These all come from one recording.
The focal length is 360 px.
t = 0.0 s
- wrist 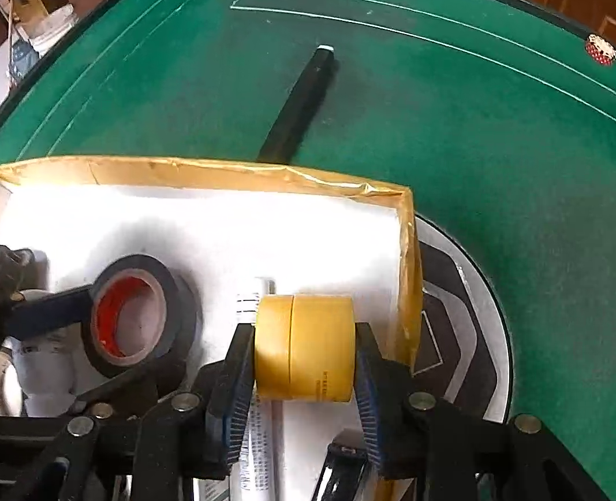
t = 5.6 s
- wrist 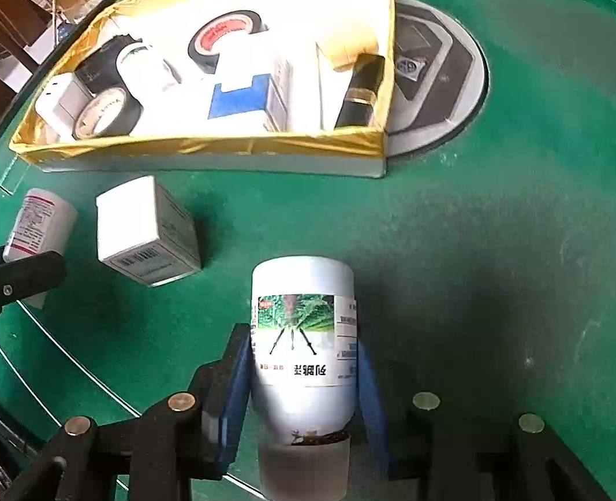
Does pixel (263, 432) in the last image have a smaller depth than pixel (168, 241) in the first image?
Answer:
Yes.
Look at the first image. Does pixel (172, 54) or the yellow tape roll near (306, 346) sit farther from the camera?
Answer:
Pixel (172, 54).
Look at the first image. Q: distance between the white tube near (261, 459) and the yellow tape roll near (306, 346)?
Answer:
About 68 millimetres.
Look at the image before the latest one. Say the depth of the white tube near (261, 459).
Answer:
About 132 millimetres.
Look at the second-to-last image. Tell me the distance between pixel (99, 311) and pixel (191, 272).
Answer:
About 53 millimetres.
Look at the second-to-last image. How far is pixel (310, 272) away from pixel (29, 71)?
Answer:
About 409 millimetres.
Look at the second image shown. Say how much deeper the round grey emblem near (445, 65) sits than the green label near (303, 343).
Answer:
About 104 millimetres.
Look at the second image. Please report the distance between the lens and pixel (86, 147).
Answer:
About 178 millimetres.
